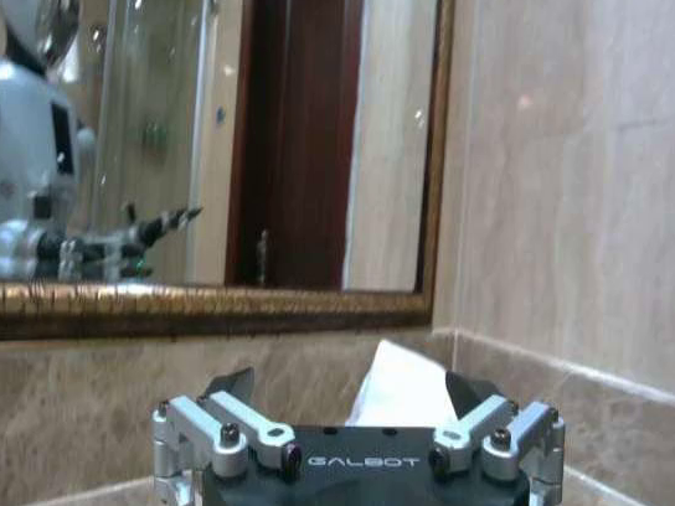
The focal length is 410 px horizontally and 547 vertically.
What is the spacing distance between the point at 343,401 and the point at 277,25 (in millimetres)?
1389

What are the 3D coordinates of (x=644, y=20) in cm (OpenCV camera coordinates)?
(44.7, -25.4, 58.9)

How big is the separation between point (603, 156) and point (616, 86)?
81 mm

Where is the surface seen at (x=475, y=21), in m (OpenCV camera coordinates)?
(0.280, -0.352, 0.815)

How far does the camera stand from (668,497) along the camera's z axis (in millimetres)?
515

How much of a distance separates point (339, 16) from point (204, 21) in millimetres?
1059

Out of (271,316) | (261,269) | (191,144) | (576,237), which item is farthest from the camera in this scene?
(191,144)

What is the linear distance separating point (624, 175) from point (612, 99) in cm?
9.2

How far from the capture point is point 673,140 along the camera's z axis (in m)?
0.553

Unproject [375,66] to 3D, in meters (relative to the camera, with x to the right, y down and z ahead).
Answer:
(0.094, -0.351, 1.007)

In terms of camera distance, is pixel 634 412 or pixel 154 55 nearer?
pixel 634 412

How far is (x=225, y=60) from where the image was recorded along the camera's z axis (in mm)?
1814

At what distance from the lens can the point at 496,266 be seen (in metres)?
0.736

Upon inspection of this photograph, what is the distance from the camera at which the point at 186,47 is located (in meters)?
2.117

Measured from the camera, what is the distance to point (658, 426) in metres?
0.527

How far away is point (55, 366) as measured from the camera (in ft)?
1.300

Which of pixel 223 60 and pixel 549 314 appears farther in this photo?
pixel 223 60

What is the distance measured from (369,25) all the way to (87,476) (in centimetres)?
94.4

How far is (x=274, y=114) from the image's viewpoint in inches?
64.44

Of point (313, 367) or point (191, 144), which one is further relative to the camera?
point (191, 144)

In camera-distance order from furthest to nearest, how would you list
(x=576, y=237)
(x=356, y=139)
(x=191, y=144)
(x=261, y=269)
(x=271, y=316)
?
(x=191, y=144), (x=261, y=269), (x=356, y=139), (x=576, y=237), (x=271, y=316)

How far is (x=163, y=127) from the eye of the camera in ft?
6.957

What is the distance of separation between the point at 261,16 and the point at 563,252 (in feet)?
4.647
